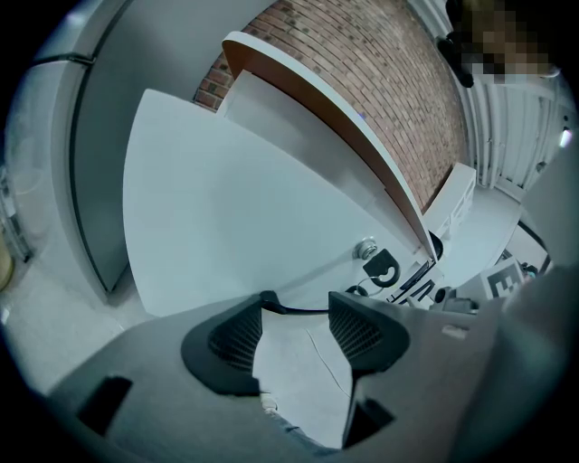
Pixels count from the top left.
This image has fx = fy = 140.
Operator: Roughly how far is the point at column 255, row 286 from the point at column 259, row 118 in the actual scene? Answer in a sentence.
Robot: The actual distance between the point at column 255, row 286 and the point at column 259, row 118 is close to 8.1 inches.
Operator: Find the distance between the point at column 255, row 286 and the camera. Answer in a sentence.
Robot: Measured from the camera, the point at column 255, row 286 is 5.4 inches away.
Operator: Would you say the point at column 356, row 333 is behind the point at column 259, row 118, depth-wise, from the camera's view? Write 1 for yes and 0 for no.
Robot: 0
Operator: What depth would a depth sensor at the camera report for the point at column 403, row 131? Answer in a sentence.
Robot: In this image, the depth of the point at column 403, row 131 is roughly 26.5 inches.
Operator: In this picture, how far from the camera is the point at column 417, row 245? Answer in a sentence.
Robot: The distance between the lens and the point at column 417, row 245 is 19.5 inches.
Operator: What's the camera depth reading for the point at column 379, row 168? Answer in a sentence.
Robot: The depth of the point at column 379, row 168 is 7.6 inches.
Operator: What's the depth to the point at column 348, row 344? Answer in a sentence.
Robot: Looking through the camera, the point at column 348, row 344 is about 2.5 inches away.
